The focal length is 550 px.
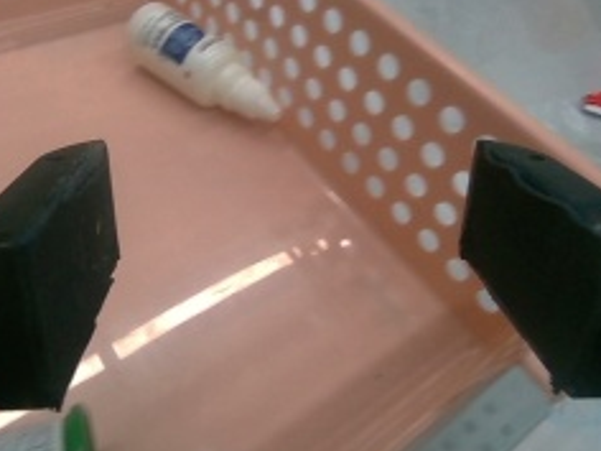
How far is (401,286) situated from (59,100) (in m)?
0.173

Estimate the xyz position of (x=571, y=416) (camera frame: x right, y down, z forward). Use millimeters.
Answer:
(93, 66, 198)

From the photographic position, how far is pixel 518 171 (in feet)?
0.322

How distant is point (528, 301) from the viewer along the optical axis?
0.094 metres

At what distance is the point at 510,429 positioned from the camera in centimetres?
10.4

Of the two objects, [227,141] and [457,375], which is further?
[227,141]

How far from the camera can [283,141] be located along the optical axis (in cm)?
25.3

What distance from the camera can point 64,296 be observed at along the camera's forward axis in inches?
3.22

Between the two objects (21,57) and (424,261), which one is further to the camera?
(21,57)

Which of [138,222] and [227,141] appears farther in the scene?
[227,141]

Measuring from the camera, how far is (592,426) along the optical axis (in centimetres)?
19.7

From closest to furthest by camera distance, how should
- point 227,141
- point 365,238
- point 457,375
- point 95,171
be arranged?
point 95,171 < point 457,375 < point 365,238 < point 227,141

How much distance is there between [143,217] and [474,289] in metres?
0.127

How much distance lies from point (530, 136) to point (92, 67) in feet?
0.670

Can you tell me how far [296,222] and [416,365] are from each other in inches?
2.83

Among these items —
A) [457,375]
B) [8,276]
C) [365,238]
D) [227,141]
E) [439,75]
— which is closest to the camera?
[8,276]

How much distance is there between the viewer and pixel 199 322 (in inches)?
7.62

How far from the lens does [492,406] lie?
0.107 metres

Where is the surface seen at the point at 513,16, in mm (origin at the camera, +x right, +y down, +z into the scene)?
(132, -131, 350)

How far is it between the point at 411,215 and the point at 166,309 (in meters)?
0.096

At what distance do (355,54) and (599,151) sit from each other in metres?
0.160

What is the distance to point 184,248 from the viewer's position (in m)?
0.211

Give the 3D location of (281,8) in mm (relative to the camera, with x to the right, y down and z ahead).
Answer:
(-8, -89, 224)
